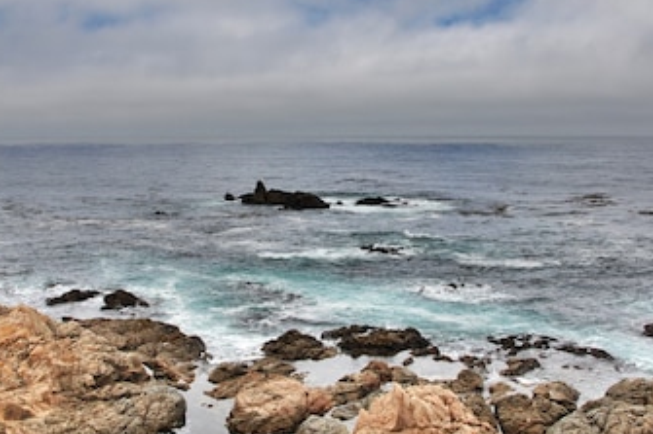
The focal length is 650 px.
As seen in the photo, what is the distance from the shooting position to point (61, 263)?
4535 centimetres

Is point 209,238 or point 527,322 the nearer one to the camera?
point 527,322

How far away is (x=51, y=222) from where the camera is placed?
6418 cm

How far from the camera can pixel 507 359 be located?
27.7 meters

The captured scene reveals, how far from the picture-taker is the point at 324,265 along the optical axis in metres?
45.4

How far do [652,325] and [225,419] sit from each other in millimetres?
21348

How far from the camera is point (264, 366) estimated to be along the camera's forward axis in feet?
85.0

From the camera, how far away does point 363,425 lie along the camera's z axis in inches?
688

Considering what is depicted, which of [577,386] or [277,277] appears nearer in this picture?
[577,386]

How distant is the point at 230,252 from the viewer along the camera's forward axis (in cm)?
4936

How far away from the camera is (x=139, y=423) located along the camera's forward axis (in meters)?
19.6

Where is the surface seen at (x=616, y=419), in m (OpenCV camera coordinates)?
(8.53, 5.99, 19.56)

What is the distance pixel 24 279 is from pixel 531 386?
103ft

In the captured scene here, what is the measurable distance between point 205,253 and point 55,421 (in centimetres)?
3021

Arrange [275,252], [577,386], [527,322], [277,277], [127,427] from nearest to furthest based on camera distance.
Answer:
[127,427], [577,386], [527,322], [277,277], [275,252]

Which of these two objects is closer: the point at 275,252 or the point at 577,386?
the point at 577,386

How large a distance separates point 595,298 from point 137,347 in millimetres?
24877

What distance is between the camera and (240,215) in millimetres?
69764

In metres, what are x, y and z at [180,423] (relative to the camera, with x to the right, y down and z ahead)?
(-4.70, 6.63, 20.72)

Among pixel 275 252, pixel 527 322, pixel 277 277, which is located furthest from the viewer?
pixel 275 252

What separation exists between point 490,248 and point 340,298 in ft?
61.1

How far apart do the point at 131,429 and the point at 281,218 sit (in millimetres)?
47357

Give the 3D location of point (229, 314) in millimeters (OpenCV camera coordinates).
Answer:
(-5092, 5089, 33750)
